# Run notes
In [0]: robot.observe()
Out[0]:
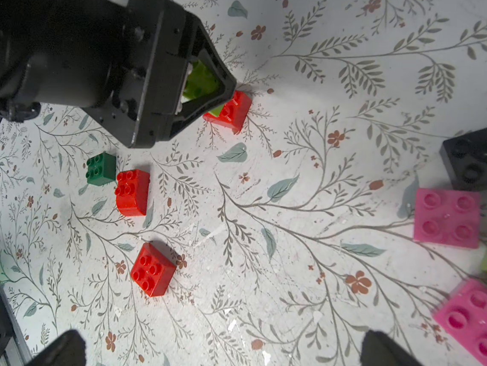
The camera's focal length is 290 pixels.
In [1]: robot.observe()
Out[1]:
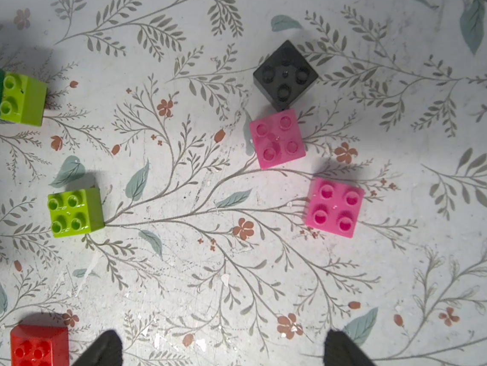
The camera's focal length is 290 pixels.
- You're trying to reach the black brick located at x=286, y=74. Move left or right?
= right
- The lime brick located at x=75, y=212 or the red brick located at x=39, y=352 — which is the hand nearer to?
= lime brick
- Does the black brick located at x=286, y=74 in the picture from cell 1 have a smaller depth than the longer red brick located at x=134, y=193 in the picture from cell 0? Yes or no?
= yes
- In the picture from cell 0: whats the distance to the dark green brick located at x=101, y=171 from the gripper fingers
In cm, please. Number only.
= 31.3
